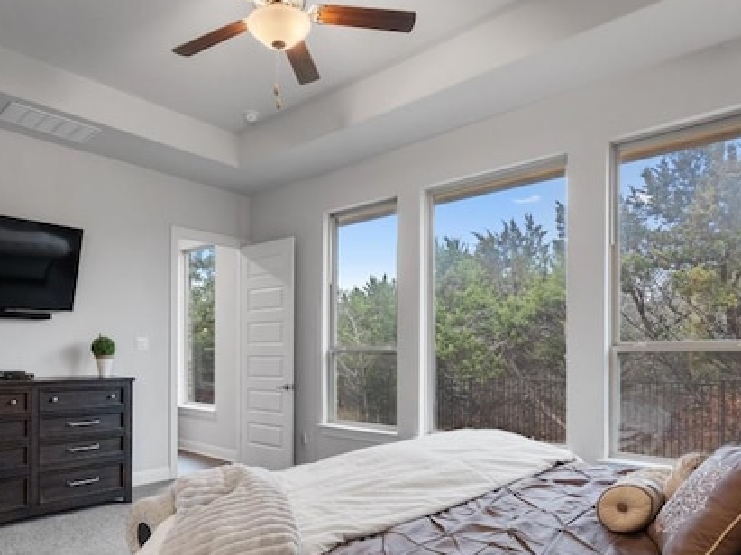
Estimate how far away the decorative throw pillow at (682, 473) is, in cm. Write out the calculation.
Edge pixels: (706, 453), (665, 497)
Actual size ≈ 18.1 cm
Size in pixels = √((706 - 665)² + (497 - 453)²) = 60 px
Focal length ≈ 550 px
Distance from the camera = focal length · actual size / size in pixels = 550 · 18.1 / 60 = 165.9 cm
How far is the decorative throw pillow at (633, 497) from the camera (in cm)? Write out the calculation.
Edge pixels: (596, 500), (664, 500)
Actual size ≈ 19.1 cm
Size in pixels = 664 - 596 = 68 px
Distance from the camera = focal length · actual size / size in pixels = 550 · 19.1 / 68 = 154.5 cm
